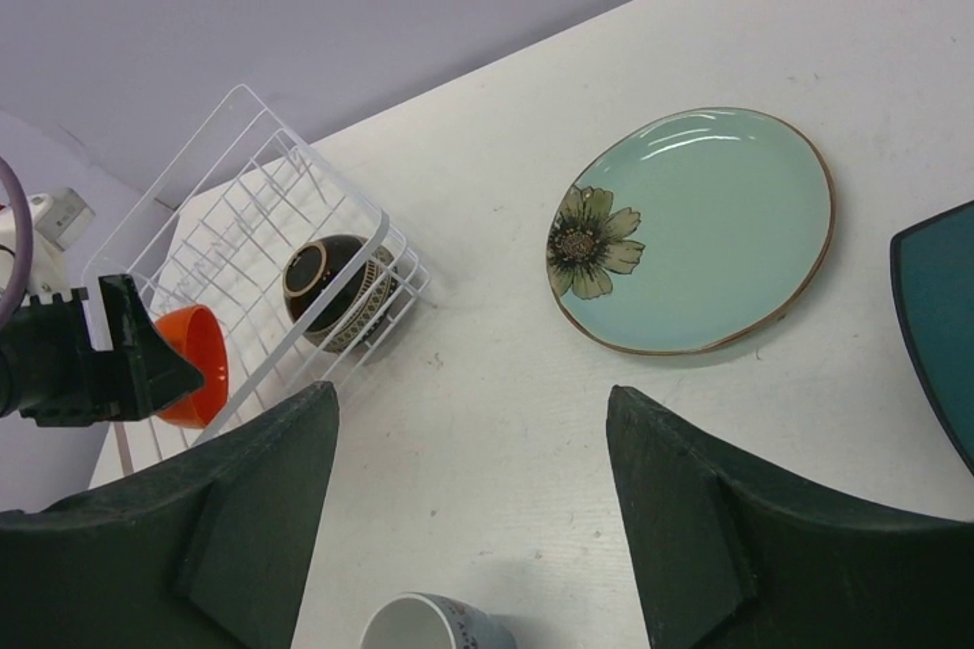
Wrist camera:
<question>To bring the round plate near 691,229 to the mug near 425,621, is the motion to the right or to the left in the image?</question>
<answer>left</answer>
<question>Getting the round plate near 691,229 to the orange bowl near 190,331 means moving it which way on screen, right or left?</question>
<answer>left</answer>
<question>Is the mug located up or down from the orange bowl near 190,331, as seen in the picture?</question>
<answer>down</answer>
<question>Would the round plate near 691,229 turn out too wide for fingers spreading to 110 millimetres?</question>
<answer>yes</answer>
<question>vertically in the picture, does the round plate near 691,229 go down or up to reach the orange bowl near 190,331?</question>
<answer>down</answer>
